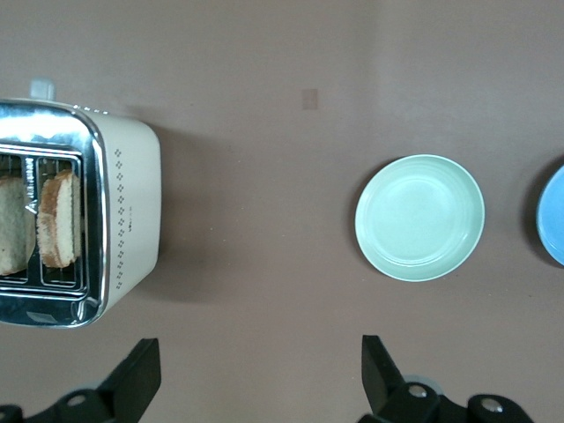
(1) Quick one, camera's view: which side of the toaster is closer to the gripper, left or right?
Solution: right
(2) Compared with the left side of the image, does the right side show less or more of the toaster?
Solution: less
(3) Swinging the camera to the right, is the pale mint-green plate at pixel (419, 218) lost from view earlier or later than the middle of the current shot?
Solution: later
